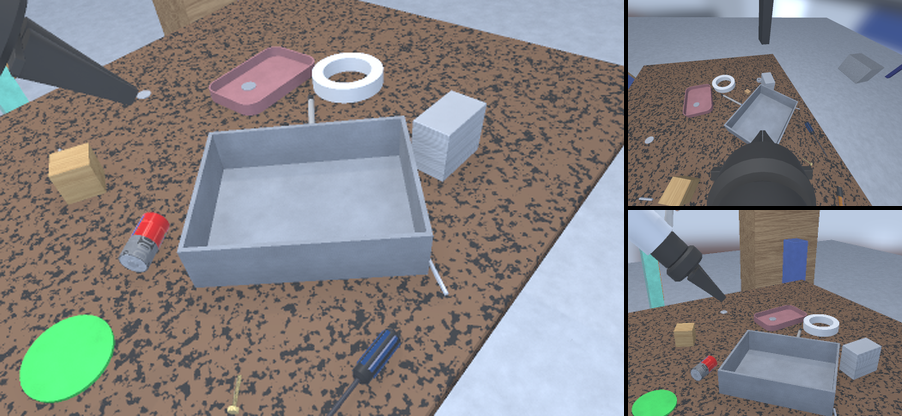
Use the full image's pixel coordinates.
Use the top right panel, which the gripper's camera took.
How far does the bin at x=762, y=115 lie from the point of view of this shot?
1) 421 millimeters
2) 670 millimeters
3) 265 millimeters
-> 1
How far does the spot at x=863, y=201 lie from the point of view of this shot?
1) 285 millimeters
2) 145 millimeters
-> 1
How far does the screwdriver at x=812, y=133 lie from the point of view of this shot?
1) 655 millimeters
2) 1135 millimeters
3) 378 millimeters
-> 3
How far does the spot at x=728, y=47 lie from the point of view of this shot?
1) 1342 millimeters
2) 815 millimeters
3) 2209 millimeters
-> 3
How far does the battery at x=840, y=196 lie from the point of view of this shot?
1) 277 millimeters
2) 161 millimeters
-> 1
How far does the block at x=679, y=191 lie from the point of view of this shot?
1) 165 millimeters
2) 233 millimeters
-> 2
